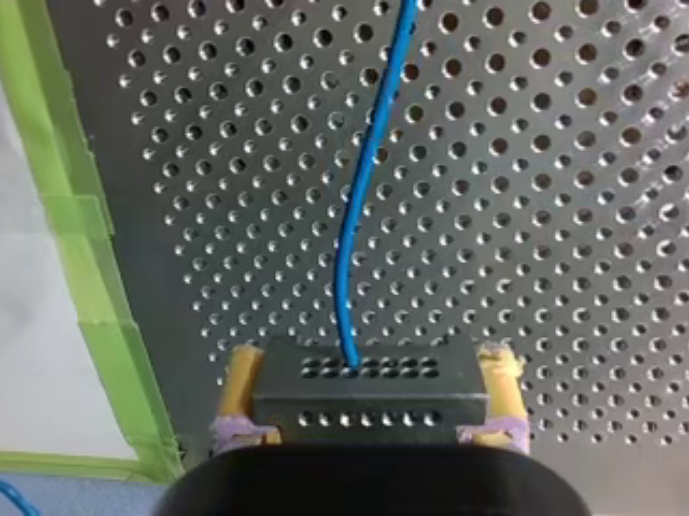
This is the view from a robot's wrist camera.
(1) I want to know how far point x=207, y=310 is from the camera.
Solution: Approximately 41.1 cm.
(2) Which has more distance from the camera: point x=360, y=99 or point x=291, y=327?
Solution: Point x=291, y=327.
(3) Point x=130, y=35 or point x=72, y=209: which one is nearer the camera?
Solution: That would be point x=130, y=35.
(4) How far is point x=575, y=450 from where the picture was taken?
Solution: Depth: 40.0 cm.
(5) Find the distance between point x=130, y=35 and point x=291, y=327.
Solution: I get 18.6 cm.
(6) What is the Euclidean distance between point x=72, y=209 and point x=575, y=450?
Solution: Roughly 34.2 cm.
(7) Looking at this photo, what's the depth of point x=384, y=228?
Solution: Maybe 35.8 cm.
